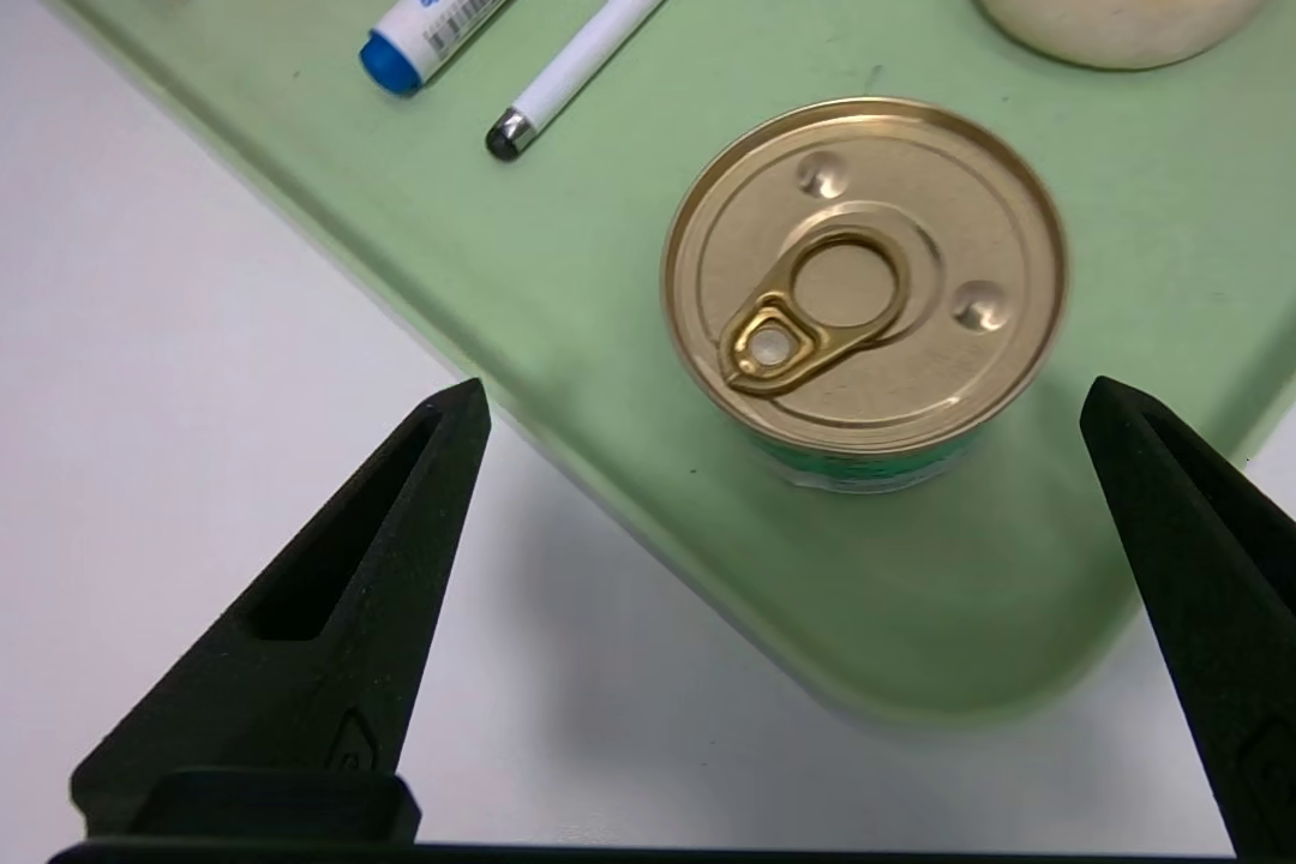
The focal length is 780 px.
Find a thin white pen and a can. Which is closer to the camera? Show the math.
Thin white pen: at (589, 40), depth ~ 19.3 cm
Can: at (867, 256), depth ~ 12.0 cm
Depths: 12.0 < 19.3
Answer: can
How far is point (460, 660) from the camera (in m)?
0.15
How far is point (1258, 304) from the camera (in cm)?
15.7
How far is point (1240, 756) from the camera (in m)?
0.09
